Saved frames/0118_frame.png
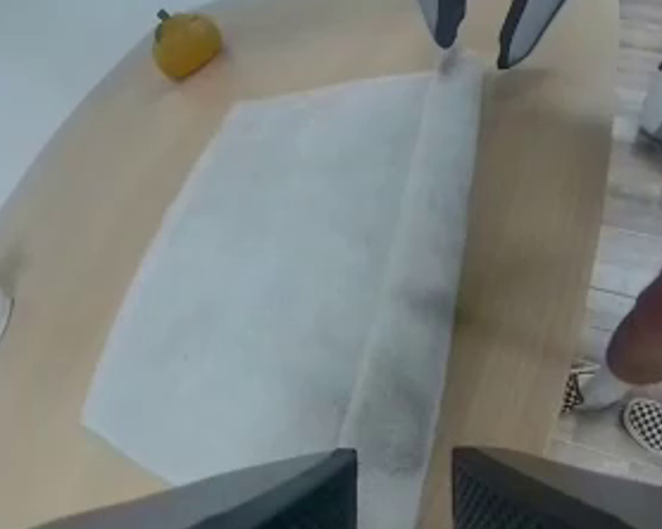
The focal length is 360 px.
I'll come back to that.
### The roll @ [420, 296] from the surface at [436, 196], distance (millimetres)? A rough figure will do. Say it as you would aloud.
sixty-two millimetres

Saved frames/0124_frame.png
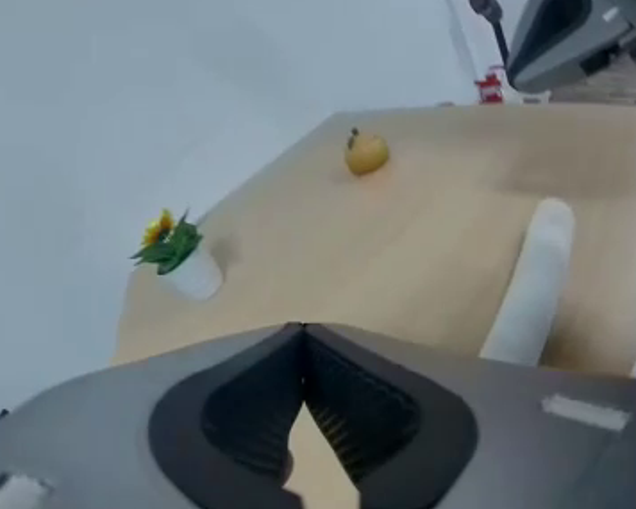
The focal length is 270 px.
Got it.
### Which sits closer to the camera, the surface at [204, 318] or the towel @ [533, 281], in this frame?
the towel @ [533, 281]

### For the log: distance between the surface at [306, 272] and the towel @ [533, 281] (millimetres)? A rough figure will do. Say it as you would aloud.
three hundred eight millimetres

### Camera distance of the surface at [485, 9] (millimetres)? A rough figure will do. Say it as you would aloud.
nine hundred four millimetres

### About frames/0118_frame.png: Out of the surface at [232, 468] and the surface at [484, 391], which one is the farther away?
the surface at [232, 468]

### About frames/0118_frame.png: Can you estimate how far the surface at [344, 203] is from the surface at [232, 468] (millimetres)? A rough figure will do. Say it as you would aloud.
one hundred sixty-one millimetres

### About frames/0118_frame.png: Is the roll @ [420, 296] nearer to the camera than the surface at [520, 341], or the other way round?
the surface at [520, 341]

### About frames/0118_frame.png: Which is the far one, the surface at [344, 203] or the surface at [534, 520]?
the surface at [344, 203]

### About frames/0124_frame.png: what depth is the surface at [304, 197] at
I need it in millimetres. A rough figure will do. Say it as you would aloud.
six hundred fourteen millimetres

